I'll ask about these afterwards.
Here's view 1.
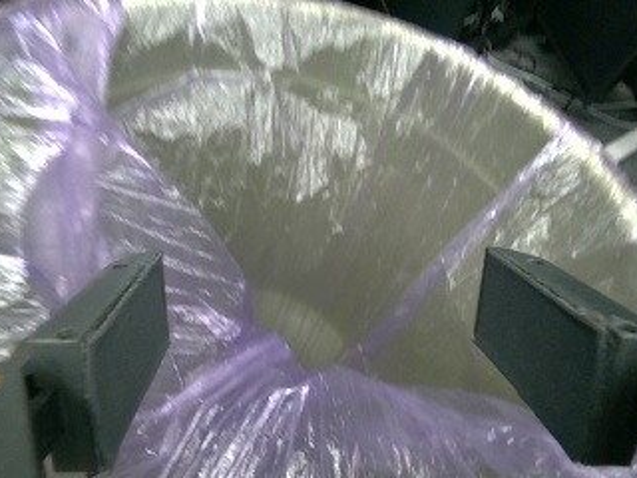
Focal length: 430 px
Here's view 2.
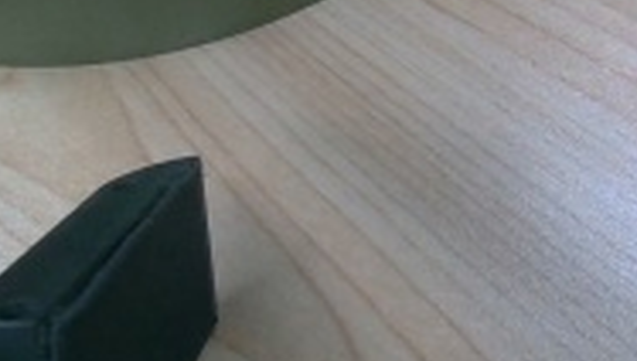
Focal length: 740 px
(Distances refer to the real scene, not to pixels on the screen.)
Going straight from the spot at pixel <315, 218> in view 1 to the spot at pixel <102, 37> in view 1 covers 9.4 centimetres.
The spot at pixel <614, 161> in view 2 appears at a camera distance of 10.6 centimetres.
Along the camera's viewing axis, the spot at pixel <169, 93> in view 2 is 12.3 centimetres out.
